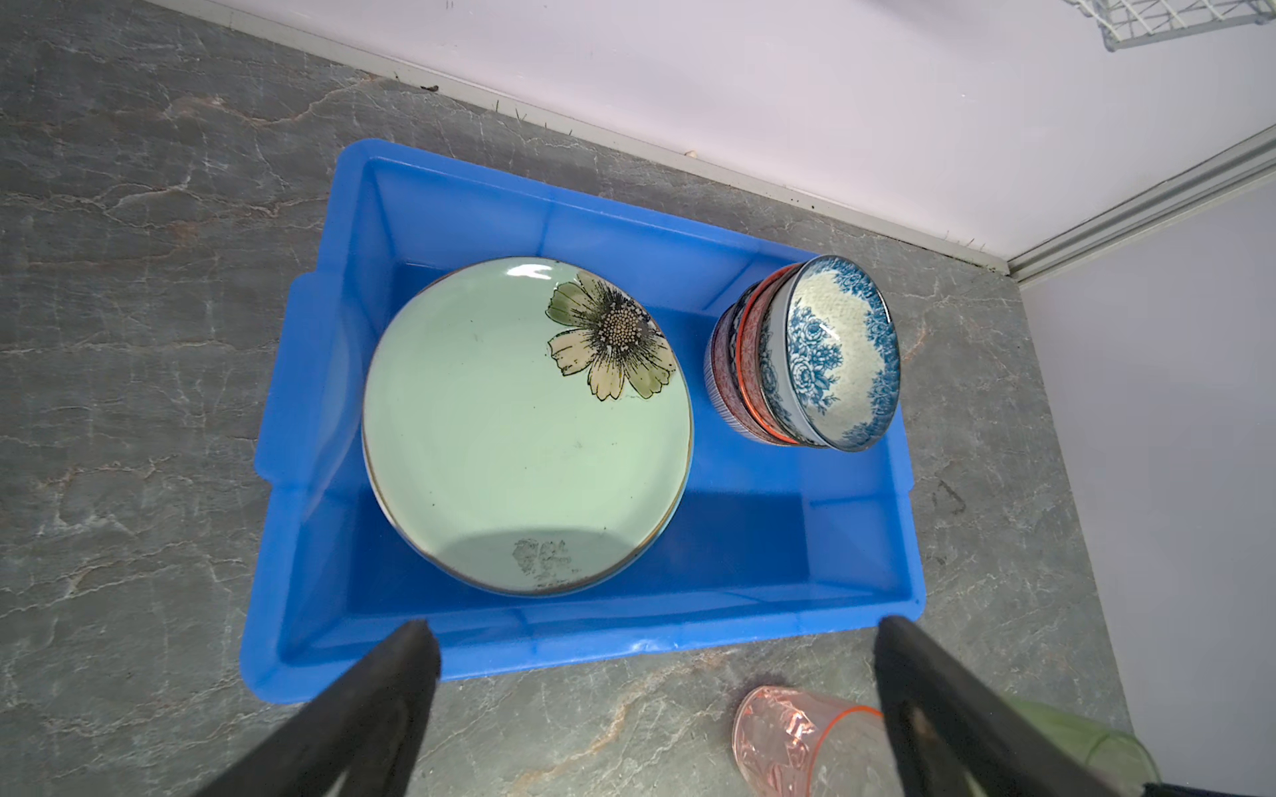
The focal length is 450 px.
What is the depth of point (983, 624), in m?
0.446
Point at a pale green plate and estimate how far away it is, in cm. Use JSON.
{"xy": [529, 402], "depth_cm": 29.3}
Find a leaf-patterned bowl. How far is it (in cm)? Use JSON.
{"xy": [831, 344], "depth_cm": 33.8}
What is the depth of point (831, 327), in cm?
33.5
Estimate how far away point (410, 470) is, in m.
0.247
